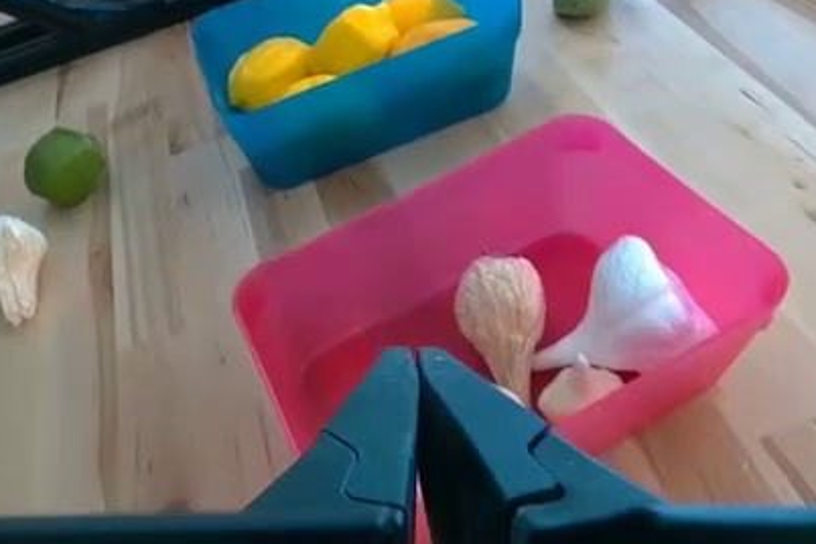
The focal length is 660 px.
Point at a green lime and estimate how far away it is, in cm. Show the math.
Position in the image: (68, 159)
Edges: (30, 148), (97, 182)
Span in pixels = sqrt((97 - 30)^2 + (182 - 148)^2) = 75 px
Physical span ≈ 4.6 cm
Distance = focal length * physical span / span in pixels = 660 * 4.6 / 75 = 40.5 cm
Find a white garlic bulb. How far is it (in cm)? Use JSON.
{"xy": [9, 244], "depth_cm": 38.2}
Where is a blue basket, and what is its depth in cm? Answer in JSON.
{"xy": [315, 132], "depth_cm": 37.9}
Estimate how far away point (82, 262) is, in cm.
40.6
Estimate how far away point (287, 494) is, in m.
0.061
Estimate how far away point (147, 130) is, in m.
0.482
